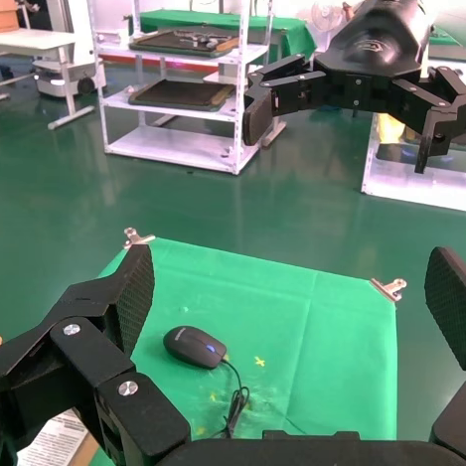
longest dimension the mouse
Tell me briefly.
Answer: Around 95 mm, longest side.
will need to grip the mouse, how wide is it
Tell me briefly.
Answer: Something like 54 mm.
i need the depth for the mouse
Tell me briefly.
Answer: That's 672 mm.
